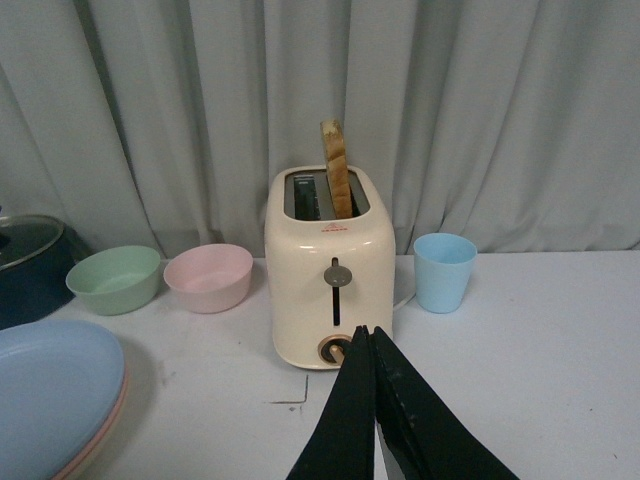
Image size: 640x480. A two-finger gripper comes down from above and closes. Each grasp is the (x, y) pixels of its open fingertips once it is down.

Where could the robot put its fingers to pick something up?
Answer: [[406, 260], [478, 272]]

